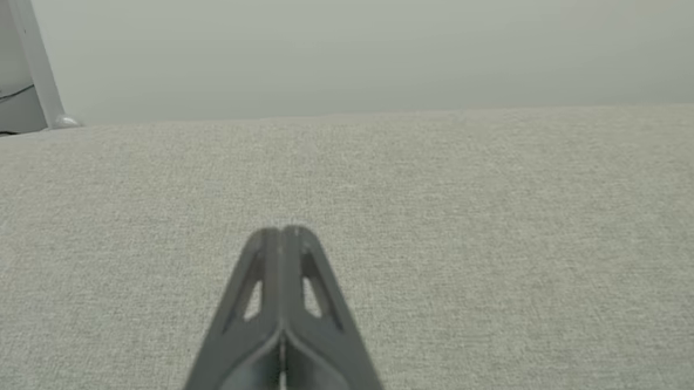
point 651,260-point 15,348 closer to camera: point 15,348
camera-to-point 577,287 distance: 30cm
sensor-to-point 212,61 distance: 69cm
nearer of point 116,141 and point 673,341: point 673,341
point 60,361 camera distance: 26cm
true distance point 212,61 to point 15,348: 49cm
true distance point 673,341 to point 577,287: 5cm
